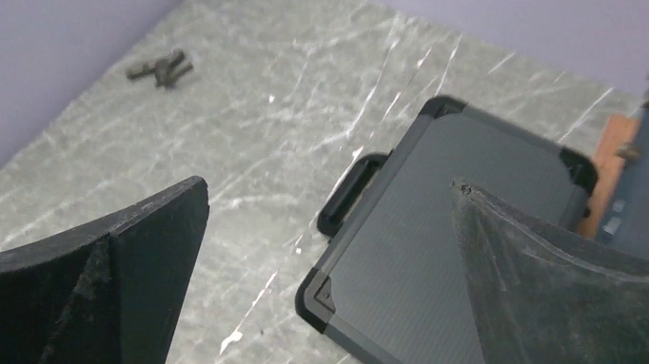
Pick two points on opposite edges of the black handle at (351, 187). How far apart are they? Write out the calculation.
Physical span ≈ 13.2 cm
Edges: (321, 232), (375, 153)
Span in pixels = √((375 - 321)² + (232 - 153)²) = 96 px
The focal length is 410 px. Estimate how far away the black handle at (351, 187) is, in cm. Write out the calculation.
Depth = focal length × physical span / span in pixels = 410 × 13.2 / 96 = 56.4 cm
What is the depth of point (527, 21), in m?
0.62
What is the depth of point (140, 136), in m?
0.68
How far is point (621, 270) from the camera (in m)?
0.07
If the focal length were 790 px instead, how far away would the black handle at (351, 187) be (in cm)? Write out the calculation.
Depth = focal length × physical span / span in pixels = 790 × 13.2 / 96 = 108.6 cm
